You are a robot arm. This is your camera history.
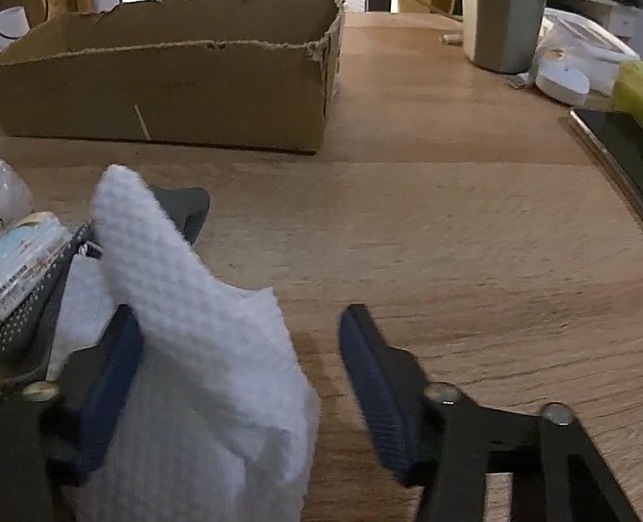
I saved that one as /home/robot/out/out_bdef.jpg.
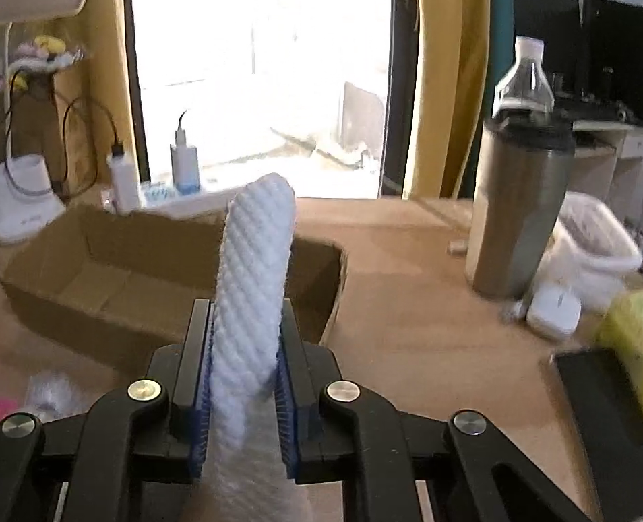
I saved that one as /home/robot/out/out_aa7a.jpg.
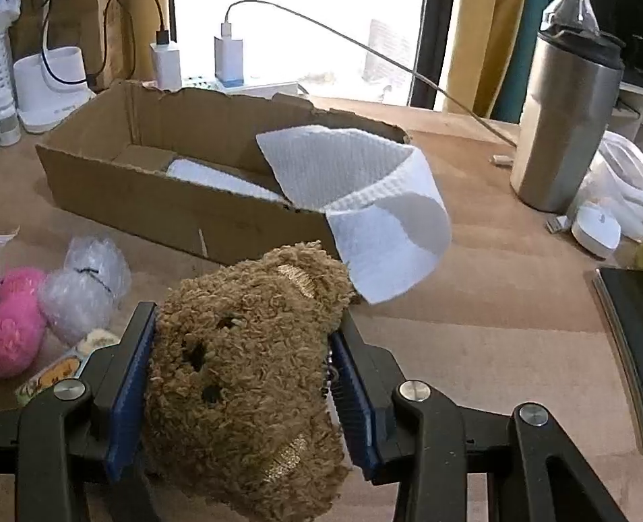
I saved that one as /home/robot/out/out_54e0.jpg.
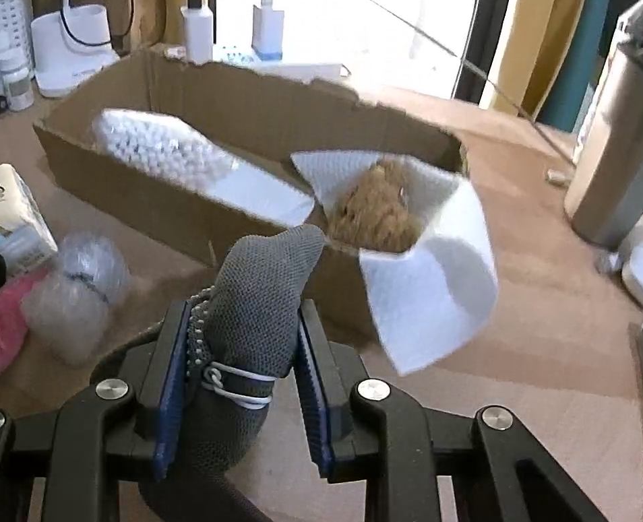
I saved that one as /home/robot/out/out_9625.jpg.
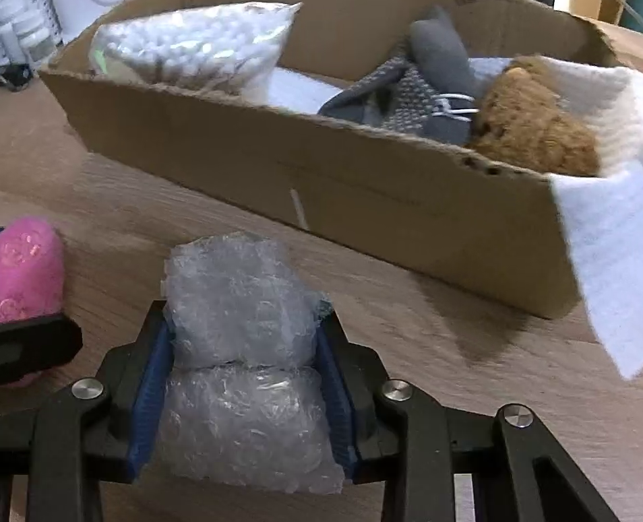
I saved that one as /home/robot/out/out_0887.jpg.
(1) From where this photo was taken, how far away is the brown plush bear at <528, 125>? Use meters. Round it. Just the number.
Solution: 0.12
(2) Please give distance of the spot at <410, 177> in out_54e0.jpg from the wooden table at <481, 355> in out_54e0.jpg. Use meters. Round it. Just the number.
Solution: 0.12
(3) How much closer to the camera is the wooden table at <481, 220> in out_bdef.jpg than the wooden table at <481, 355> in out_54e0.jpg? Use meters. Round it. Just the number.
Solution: 0.04
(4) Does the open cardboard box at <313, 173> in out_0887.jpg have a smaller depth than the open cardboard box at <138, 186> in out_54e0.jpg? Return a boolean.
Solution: true
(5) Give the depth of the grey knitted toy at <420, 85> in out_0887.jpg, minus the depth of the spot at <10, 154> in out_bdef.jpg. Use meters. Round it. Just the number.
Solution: -0.08
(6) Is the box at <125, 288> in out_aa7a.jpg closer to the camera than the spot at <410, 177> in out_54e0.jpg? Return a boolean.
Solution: false
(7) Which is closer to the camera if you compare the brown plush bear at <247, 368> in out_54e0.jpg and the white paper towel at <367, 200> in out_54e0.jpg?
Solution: brown plush bear
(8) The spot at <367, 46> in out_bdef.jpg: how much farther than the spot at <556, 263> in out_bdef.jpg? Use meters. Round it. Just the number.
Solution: 0.19
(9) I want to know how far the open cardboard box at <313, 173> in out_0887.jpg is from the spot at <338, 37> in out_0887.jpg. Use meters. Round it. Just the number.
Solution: 0.13
